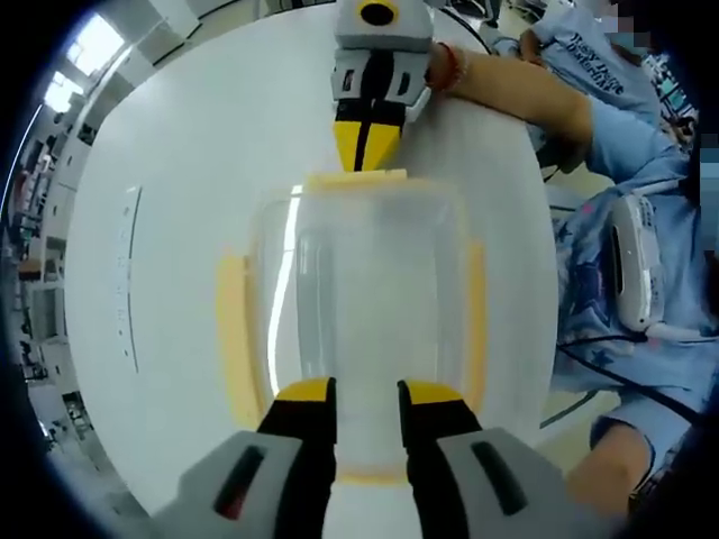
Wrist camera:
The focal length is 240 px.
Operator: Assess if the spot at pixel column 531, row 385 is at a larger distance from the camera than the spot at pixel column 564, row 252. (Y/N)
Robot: N
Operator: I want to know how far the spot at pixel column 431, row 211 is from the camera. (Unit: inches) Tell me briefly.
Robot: The spot at pixel column 431, row 211 sits about 8.1 inches away.
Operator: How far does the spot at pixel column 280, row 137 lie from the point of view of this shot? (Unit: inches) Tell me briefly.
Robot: Its depth is about 8.8 inches.
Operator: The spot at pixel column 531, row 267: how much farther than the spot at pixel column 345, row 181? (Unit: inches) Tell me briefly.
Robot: by 2.4 inches
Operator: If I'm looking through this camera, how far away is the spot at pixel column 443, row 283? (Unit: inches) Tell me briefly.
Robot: It's roughly 7.9 inches from the lens.
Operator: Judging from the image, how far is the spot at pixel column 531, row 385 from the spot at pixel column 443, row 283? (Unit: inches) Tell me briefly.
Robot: About 6.2 inches, straight-line.
